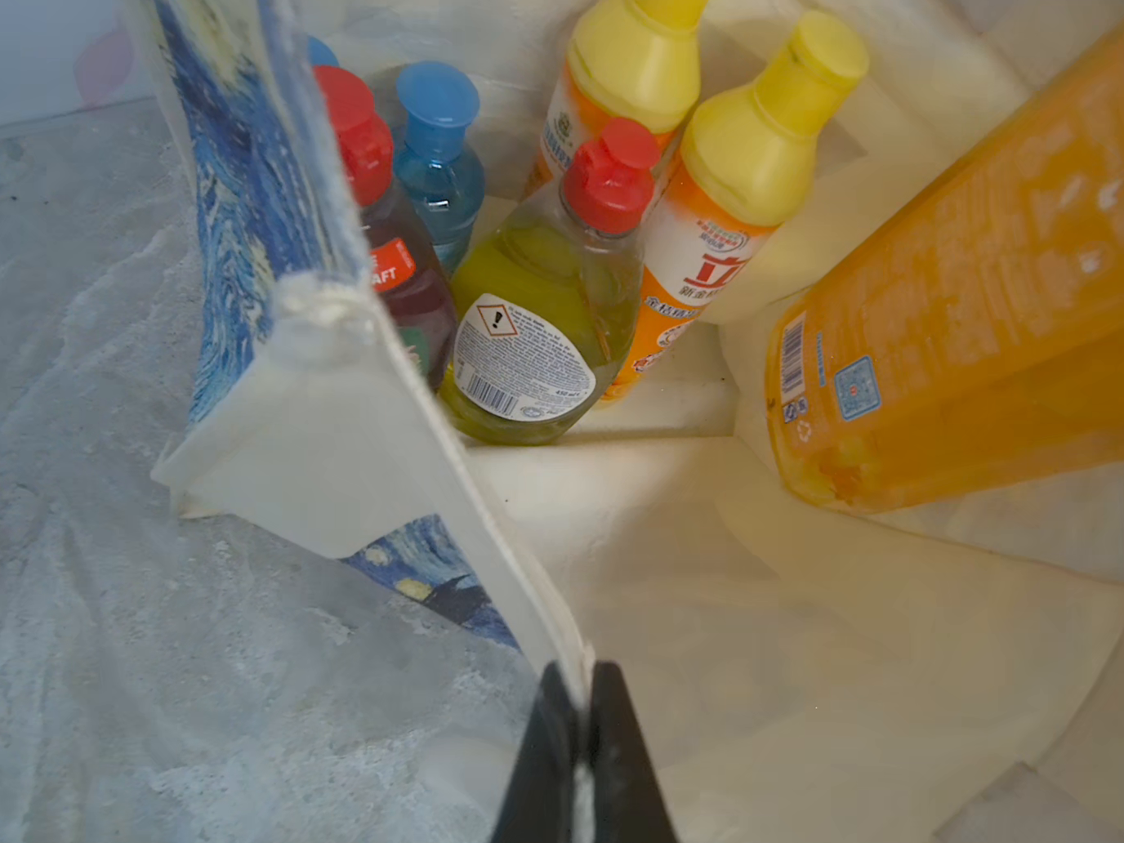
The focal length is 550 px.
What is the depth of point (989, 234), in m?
0.18
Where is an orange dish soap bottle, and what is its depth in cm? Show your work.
Position in the image: (631, 67)
Edges: (572, 37), (699, 78)
Size in the image = sqrt((699 - 572)^2 + (78 - 37)^2) = 133 px
Real size: about 5.0 cm
Distance from the camera = focal length * real size / size in the image = 550 * 5.0 / 133 = 20.7 cm
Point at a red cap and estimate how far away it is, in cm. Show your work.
Position in the image: (608, 186)
Edges: (575, 156), (652, 193)
Size in the image = sqrt((652 - 575)^2 + (193 - 156)^2) = 85 px
Real size: about 2.8 cm
Distance from the camera = focal length * real size / size in the image = 550 * 2.8 / 85 = 18.1 cm
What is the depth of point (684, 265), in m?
0.24
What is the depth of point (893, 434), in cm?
22.3
